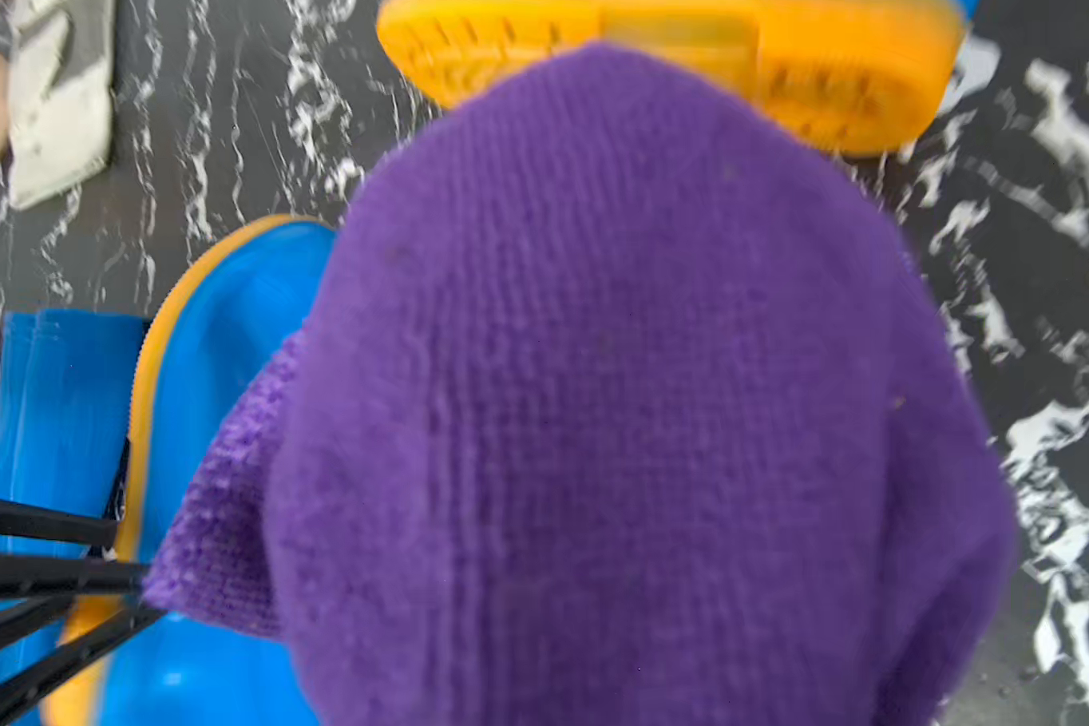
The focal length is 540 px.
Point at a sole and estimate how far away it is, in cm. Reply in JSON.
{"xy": [835, 53], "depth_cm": 17.5}
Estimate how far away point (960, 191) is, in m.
0.210
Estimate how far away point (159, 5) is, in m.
0.423
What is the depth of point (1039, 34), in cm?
20.6
